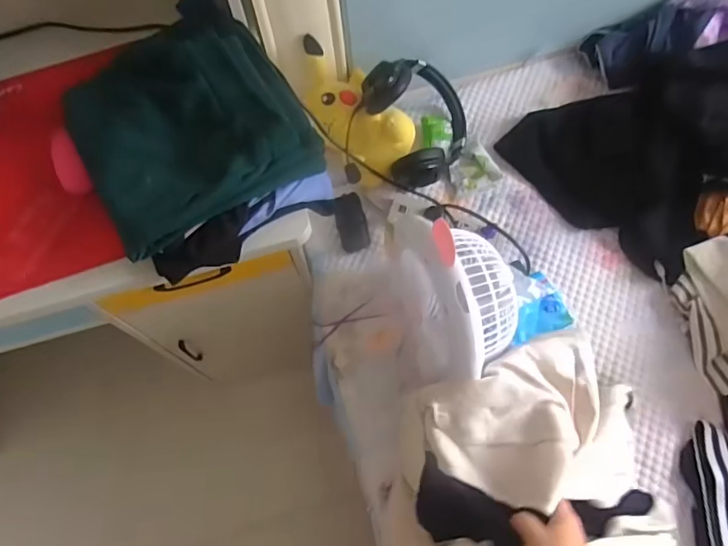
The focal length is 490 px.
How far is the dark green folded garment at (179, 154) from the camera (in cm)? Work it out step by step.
Edges: (91, 181), (288, 85)
Actual span ≈ 29.3 cm
Apparent span = √((288 - 91)² + (181 - 85)²) = 219 px
Depth = focal length · actual span / apparent span = 490 · 29.3 / 219 = 65.6 cm
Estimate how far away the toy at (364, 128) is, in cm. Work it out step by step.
Edges: (302, 41), (413, 148)
Actual span ≈ 27.6 cm
Apparent span = √((413 - 302)² + (148 - 41)²) = 154 px
Depth = focal length · actual span / apparent span = 490 · 27.6 / 154 = 87.8 cm
